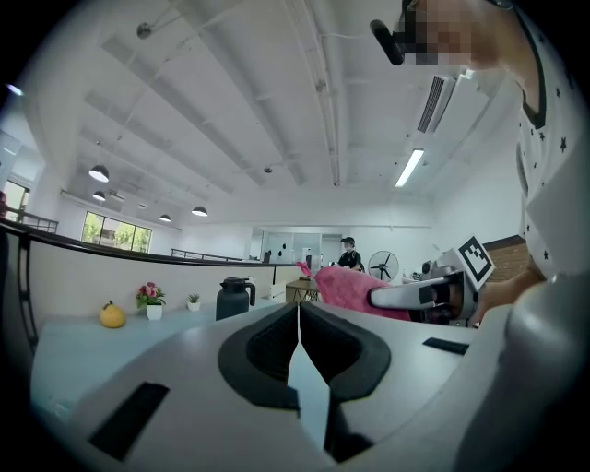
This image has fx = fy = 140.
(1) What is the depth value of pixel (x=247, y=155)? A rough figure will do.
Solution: 11 ft
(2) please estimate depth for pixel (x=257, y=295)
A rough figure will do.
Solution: 4 ft
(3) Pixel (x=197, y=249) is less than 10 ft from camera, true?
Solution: no
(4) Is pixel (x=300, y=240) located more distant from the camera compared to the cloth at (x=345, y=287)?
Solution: yes
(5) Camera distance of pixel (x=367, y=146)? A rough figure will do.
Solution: 8 ft
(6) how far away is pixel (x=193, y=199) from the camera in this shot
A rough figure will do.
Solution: 16 ft
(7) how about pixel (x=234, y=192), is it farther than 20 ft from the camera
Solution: no
